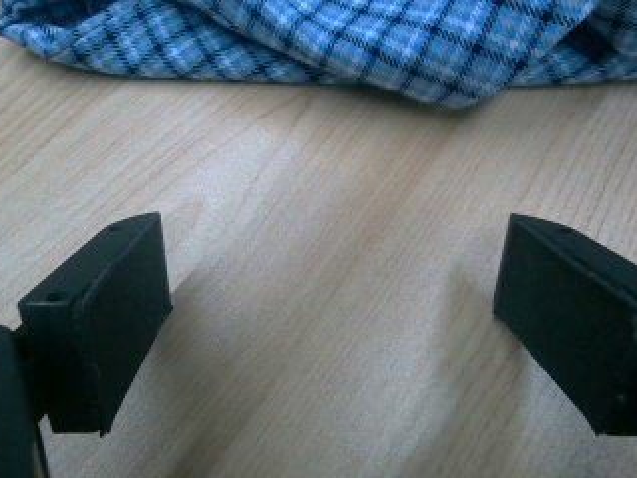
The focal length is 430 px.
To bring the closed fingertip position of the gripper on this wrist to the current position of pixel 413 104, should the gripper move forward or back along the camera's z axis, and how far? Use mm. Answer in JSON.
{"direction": "forward", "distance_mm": 21}

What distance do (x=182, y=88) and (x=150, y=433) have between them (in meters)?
0.098

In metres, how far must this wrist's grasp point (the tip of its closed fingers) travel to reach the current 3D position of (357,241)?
0.006

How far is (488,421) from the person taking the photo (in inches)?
3.74

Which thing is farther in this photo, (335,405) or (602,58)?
(602,58)

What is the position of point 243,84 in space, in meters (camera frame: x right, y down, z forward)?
(-0.023, -0.048, 0.134)

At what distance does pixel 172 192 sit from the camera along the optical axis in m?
0.116

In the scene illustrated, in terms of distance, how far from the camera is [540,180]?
0.404 ft

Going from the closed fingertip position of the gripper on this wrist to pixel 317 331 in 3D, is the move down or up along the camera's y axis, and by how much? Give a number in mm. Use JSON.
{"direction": "down", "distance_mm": 20}

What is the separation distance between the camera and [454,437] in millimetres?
93

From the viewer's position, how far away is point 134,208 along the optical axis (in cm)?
11.3

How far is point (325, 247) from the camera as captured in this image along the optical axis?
0.364 feet

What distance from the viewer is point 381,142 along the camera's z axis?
0.126 m

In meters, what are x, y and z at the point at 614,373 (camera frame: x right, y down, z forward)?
(0.042, 0.019, 0.064)

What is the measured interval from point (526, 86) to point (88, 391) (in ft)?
0.472

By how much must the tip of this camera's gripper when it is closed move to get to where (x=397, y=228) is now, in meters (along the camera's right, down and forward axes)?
(0.016, -0.005, 0.003)

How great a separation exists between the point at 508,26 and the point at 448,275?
0.067 meters

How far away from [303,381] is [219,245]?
0.039 m

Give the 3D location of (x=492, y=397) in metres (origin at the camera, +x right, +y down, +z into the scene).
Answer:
(0.038, 0.035, 0.097)

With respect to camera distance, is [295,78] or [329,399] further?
[295,78]

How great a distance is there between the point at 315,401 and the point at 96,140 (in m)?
0.095

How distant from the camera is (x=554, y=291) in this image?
0.075 metres

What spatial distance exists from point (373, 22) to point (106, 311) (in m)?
0.104

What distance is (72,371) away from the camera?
0.060m
